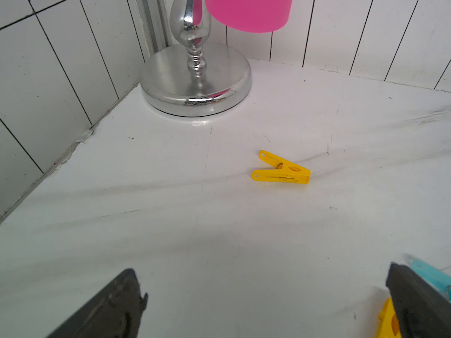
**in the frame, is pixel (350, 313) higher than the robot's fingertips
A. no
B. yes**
A.

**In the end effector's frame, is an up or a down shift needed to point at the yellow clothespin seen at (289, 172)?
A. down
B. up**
A.

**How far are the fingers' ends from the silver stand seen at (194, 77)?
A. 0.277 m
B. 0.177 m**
A.

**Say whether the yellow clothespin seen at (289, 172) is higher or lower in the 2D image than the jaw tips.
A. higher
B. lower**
A.

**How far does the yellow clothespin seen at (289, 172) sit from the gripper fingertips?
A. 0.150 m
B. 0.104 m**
A.

